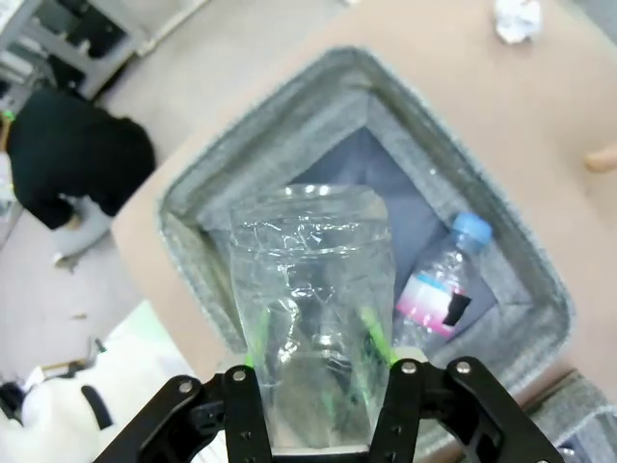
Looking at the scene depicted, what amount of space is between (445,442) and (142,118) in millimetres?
1653

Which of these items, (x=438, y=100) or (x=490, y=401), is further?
(x=438, y=100)

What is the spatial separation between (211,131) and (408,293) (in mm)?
262

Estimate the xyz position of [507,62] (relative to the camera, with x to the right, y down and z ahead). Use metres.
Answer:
(0.210, -0.186, 0.290)

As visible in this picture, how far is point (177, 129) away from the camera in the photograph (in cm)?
137.9

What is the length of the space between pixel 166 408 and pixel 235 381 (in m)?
0.023

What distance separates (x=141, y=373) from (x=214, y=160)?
333 millimetres

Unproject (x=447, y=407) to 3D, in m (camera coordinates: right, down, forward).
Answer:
(0.045, 0.053, 0.097)

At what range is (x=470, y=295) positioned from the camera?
0.281m

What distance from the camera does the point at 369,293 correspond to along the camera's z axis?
4.25 inches

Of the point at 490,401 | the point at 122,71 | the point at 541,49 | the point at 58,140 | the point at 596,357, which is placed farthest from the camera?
the point at 122,71

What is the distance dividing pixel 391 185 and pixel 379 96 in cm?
8.2

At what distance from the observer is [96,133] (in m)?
1.014

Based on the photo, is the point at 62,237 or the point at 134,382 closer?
the point at 134,382

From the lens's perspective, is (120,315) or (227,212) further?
(120,315)

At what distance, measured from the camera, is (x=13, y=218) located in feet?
5.657

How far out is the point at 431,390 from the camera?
98mm

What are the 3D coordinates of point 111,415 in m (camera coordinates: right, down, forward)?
(-0.230, 0.206, 0.337)

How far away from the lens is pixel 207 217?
0.329 m

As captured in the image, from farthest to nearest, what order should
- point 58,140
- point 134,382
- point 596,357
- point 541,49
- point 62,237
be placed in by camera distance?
point 62,237
point 58,140
point 134,382
point 541,49
point 596,357

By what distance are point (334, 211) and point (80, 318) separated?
1832mm

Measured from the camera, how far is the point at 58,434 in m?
0.263

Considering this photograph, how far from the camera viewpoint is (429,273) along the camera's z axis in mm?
260
